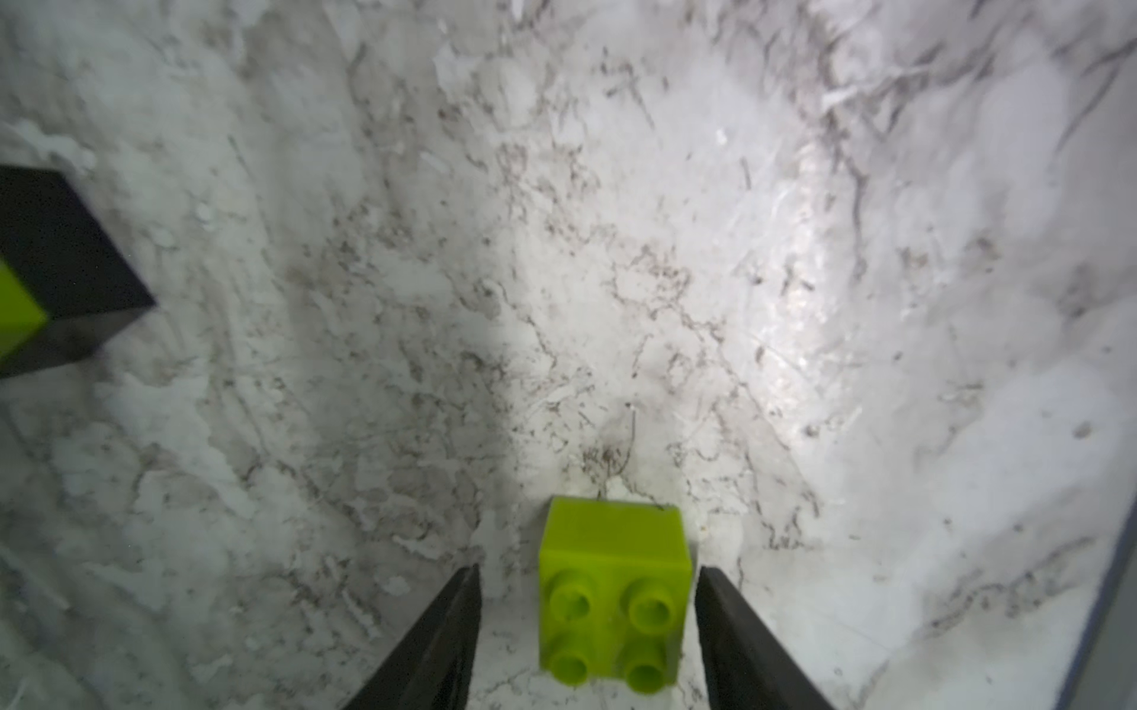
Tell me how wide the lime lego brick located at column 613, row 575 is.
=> 3.0 cm
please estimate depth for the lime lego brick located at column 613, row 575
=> 8.2 cm
